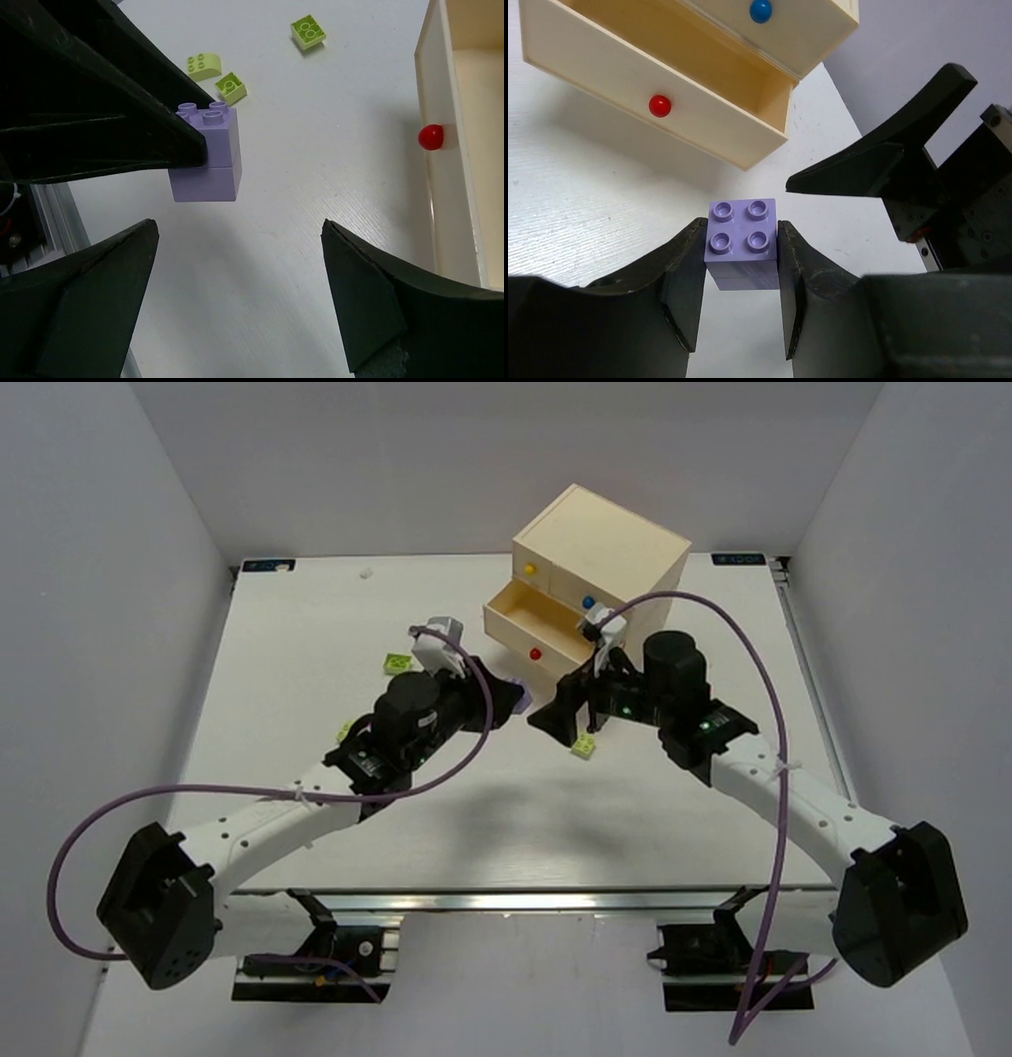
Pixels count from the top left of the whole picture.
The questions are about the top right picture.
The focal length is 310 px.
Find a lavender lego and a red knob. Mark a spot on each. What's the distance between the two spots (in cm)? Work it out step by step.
Lavender lego: pixel (741, 239), depth ~ 13.5 cm
Red knob: pixel (659, 106), depth ~ 26.5 cm
Gap across the image ~ 12.1 cm
Depth gap = 26.5 - 13.5 = 13.0 cm
Straight-line distance = sqrt(gap across the image**2 + depth gap**2) = sqrt(12.1**2 + 13.0**2) = 17.8 cm
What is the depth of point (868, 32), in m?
0.67
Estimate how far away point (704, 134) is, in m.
0.30
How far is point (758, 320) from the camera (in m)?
0.38
